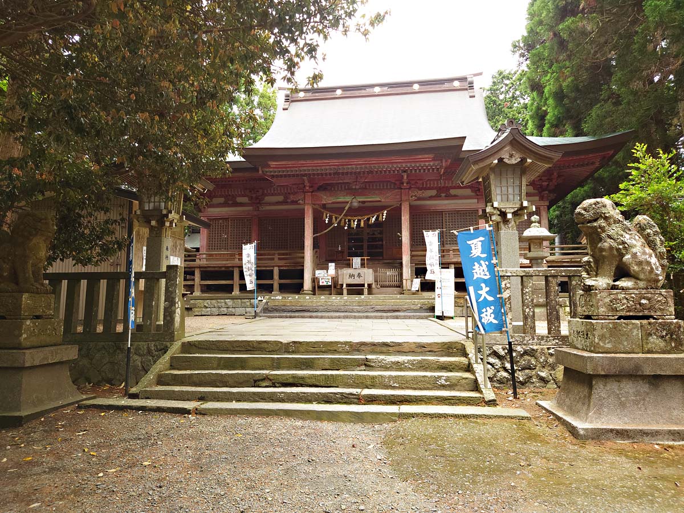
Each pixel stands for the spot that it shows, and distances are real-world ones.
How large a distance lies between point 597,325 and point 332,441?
2.54 metres

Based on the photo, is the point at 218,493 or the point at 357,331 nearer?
the point at 218,493

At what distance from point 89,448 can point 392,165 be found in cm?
1049

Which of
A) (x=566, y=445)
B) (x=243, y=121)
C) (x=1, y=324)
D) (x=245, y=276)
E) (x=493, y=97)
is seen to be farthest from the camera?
(x=493, y=97)

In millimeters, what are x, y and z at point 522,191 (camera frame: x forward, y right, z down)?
(6062, 2946, -1066)

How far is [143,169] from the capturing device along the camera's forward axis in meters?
5.44

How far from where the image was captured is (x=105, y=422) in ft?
12.1

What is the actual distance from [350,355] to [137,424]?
2.41 meters

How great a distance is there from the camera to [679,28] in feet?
28.4

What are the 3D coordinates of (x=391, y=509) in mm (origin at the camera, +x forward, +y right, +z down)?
(2164, 291, 1477)

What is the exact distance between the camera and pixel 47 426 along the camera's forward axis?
3578mm

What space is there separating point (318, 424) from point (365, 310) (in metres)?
6.74

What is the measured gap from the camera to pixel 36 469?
8.88ft

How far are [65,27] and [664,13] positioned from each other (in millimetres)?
12002

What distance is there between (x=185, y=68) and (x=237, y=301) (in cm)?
828

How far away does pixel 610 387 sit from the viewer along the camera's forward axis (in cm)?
320

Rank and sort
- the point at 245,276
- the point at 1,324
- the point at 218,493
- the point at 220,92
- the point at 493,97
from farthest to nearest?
1. the point at 493,97
2. the point at 245,276
3. the point at 220,92
4. the point at 1,324
5. the point at 218,493

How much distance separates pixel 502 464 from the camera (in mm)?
2717

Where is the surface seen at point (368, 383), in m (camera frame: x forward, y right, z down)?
(4.24, 0.30, 1.45)

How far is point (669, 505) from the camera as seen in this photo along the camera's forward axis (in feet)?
7.06

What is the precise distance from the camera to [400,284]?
12.5m

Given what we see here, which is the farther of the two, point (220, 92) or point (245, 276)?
point (245, 276)
